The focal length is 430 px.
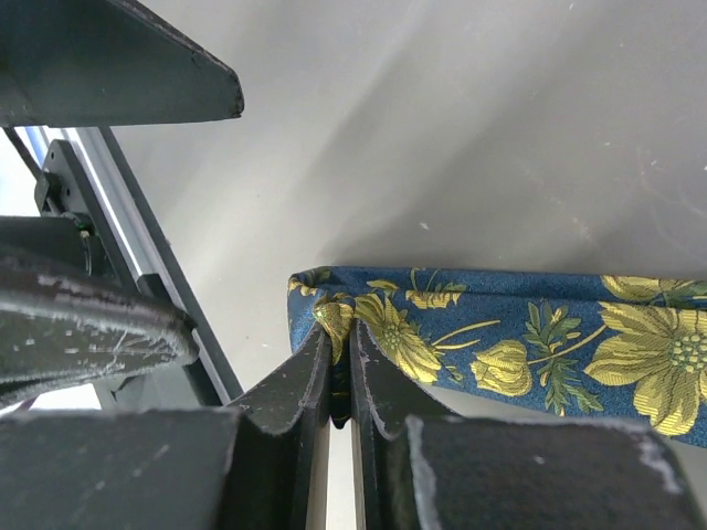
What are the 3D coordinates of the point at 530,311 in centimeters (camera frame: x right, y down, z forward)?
(5.4, 1.3, 13.2)

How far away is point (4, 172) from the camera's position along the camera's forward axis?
17.95 inches

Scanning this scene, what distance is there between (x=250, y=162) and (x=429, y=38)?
108 mm

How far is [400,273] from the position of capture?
0.17 meters

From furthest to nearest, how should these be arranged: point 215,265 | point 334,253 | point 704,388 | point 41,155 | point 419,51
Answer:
point 41,155, point 215,265, point 334,253, point 419,51, point 704,388

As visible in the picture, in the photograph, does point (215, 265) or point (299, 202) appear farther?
point (215, 265)

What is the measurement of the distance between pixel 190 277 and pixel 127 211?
0.09 metres

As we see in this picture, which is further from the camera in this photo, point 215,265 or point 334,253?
point 215,265

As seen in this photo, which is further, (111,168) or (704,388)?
(111,168)

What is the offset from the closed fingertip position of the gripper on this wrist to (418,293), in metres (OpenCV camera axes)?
(0.027, -0.011, 0.009)

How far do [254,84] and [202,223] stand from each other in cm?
8.5

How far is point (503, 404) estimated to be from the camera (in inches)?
5.97

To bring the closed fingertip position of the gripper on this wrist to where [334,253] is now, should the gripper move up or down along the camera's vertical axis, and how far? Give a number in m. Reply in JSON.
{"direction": "up", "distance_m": 0.027}

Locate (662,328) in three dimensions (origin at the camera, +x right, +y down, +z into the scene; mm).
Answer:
(81, 16, 112)

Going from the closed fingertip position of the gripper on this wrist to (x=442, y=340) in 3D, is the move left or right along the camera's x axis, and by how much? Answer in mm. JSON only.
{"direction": "right", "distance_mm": 35}

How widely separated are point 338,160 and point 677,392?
0.14m

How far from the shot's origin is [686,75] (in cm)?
11.7

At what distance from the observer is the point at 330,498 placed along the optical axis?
0.21 meters

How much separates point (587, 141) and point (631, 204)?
0.077 ft

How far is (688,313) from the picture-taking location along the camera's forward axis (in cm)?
10.9

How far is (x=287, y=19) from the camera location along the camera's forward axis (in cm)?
20.2

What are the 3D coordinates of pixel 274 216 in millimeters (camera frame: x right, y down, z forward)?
(-39, -26, 217)

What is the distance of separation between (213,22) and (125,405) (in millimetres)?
261

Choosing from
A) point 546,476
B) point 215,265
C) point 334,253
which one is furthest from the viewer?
point 215,265

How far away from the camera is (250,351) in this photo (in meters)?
0.23

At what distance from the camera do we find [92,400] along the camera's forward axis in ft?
1.15

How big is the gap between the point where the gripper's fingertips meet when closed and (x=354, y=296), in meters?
0.03
